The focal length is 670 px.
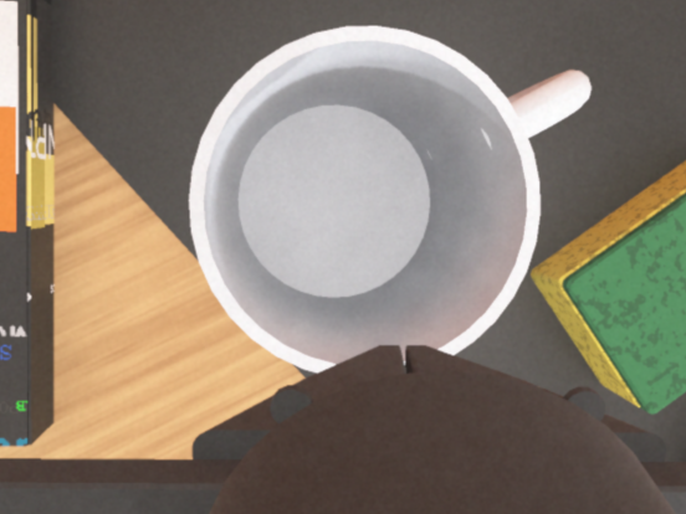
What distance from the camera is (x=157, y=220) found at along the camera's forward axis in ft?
0.827

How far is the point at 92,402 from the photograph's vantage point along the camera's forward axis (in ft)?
0.840

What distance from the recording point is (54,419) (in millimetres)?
255

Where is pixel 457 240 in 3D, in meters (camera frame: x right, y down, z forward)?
(0.035, -0.005, 0.205)

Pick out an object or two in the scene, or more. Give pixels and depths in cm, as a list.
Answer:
- mug (369, 195): 25.1 cm
- sponge (663, 279): 22.9 cm

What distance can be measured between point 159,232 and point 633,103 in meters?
0.190

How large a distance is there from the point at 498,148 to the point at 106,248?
157mm

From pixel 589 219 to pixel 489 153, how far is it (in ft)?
0.367

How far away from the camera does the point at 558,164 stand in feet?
0.854

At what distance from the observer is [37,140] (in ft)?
0.756

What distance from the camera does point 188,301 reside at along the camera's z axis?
256mm

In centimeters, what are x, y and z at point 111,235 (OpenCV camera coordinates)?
(-8.6, -0.8, 25.1)

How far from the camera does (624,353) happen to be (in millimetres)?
230

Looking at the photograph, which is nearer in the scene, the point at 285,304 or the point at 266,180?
the point at 285,304

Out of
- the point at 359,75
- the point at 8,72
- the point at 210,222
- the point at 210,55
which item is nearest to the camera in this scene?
the point at 210,222

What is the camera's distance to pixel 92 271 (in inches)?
9.91

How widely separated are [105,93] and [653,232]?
0.200 metres

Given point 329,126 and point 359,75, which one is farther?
point 329,126
